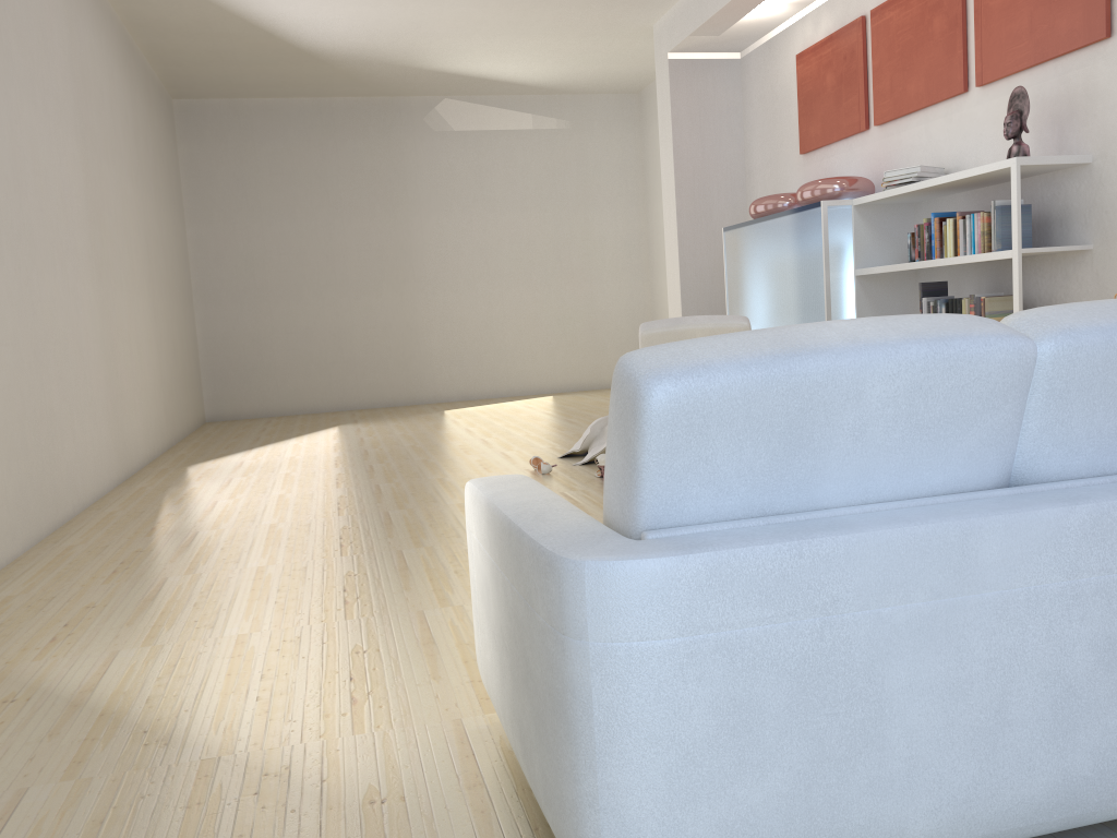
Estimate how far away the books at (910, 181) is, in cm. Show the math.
Edge pixels: (881, 186), (932, 178)
Real span: about 32.5 cm
Apparent span = sqrt((932 - 881)^2 + (186 - 178)^2) = 52 px
Focal length: about 970 px
Depth = focal length * real span / apparent span = 970 * 32.5 / 52 = 606.2 cm
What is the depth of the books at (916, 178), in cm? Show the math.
Edge pixels: (882, 180), (943, 175)
Real span: about 38.9 cm
Apparent span = sqrt((943 - 882)^2 + (180 - 175)^2) = 61 px
Depth = focal length * real span / apparent span = 970 * 38.9 / 61 = 618.6 cm
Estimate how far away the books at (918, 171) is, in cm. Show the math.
Edge pixels: (884, 173), (944, 169)
Real span: about 38.7 cm
Apparent span = sqrt((944 - 884)^2 + (173 - 169)^2) = 60 px
Depth = focal length * real span / apparent span = 970 * 38.7 / 60 = 625.6 cm
